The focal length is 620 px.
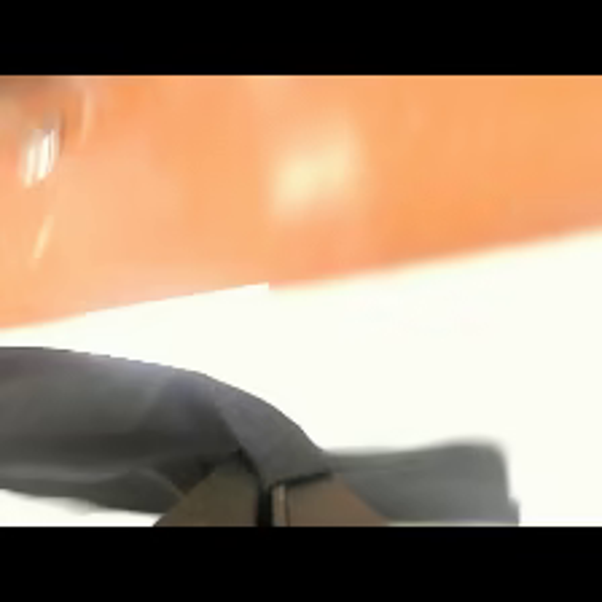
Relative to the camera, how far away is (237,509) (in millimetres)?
142

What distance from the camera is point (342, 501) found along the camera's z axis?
0.14 metres
